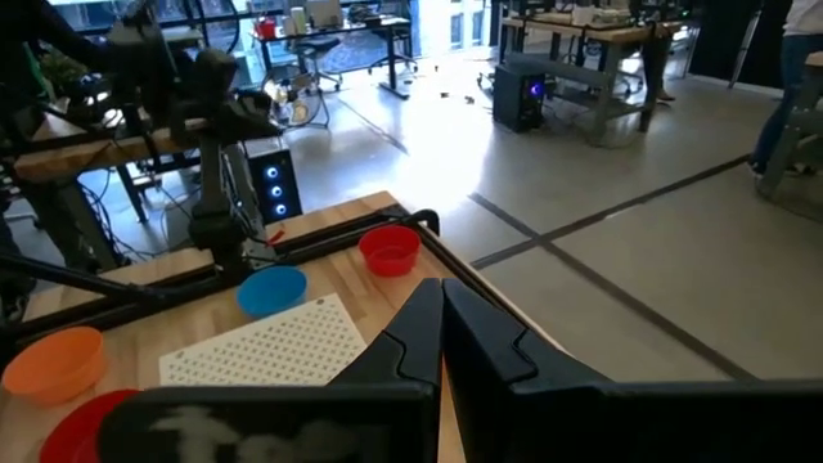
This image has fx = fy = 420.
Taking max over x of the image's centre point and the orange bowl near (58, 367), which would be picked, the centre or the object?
the centre
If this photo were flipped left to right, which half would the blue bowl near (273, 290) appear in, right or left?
right
